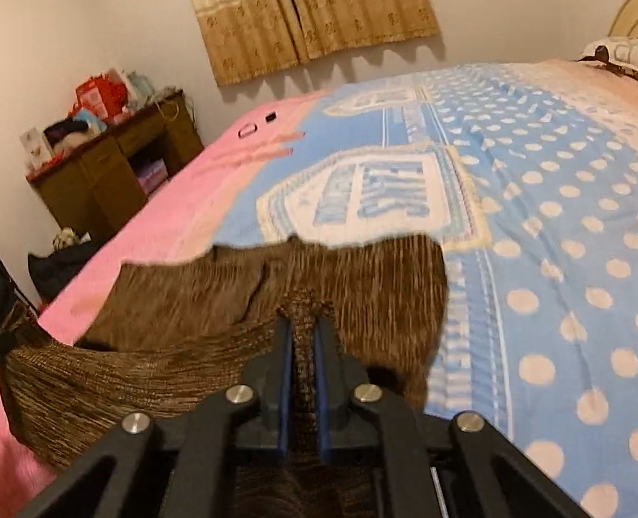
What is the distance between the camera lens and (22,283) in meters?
1.262

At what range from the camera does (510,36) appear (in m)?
1.401

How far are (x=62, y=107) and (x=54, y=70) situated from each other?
0.282 metres

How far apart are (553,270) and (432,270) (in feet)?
0.391

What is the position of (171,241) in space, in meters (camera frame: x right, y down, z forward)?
(-0.240, -0.027, 0.507)

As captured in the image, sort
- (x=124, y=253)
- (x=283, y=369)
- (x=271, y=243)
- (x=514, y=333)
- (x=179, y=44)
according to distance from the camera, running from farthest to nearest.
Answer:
1. (x=179, y=44)
2. (x=124, y=253)
3. (x=271, y=243)
4. (x=514, y=333)
5. (x=283, y=369)

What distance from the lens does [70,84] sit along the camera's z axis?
1.482 m

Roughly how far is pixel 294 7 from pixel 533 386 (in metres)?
2.079

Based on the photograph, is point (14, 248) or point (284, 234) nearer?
point (284, 234)

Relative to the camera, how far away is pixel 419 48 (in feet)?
5.331

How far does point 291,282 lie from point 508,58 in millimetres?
2058

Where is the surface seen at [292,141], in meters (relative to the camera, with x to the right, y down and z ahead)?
(-0.060, -0.277, 0.752)

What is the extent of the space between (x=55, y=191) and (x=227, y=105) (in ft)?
4.126

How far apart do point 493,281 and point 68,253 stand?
186.4 cm

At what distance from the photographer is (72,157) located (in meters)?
1.229

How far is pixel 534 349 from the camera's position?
20.5 cm

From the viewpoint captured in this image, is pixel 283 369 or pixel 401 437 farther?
pixel 283 369

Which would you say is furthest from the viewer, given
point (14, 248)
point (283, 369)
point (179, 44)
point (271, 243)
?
point (179, 44)

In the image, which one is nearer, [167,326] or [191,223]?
[167,326]

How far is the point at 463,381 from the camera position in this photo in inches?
8.16

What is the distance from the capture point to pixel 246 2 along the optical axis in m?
1.533

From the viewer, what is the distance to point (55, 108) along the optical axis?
4.606ft

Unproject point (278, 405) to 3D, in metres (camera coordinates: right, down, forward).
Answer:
(-0.009, 0.034, 0.071)
